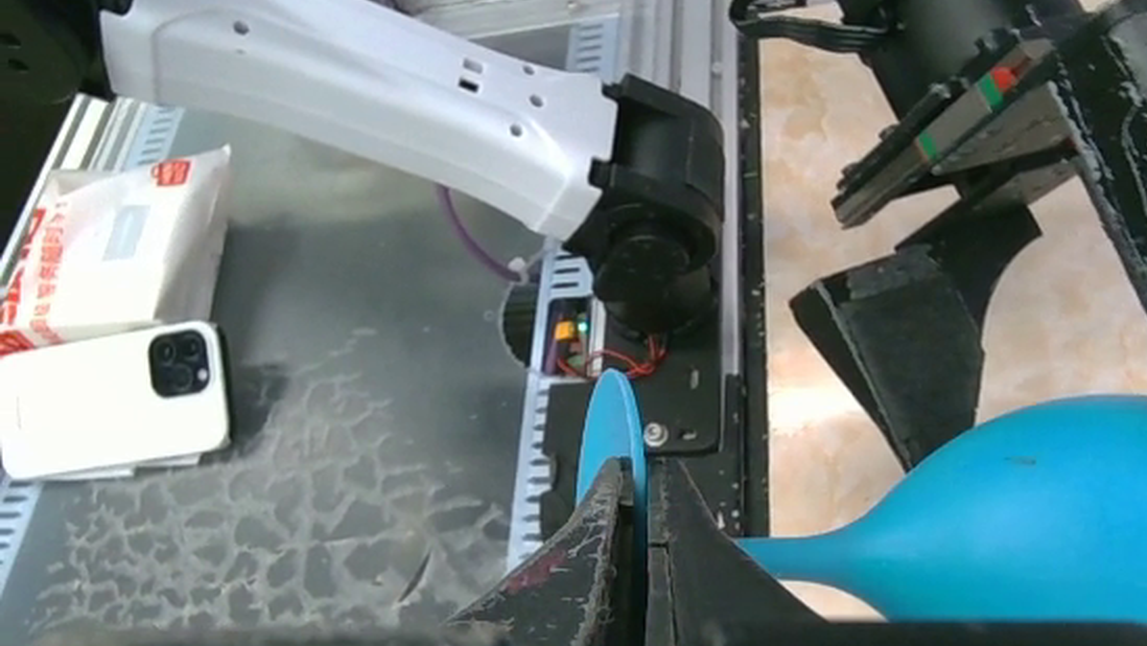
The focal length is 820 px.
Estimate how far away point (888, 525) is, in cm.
17.1
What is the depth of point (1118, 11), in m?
0.15
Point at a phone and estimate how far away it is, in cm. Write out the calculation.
Location: (115, 402)
Endpoints: (101, 338), (121, 468)
Apparent span = sqrt((121 - 101)^2 + (468 - 338)^2) = 132 px
Physical span ≈ 8.6 cm
Distance from the camera = focal length * physical span / apparent span = 820 * 8.6 / 132 = 53.4 cm
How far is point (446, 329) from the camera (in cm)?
52.7
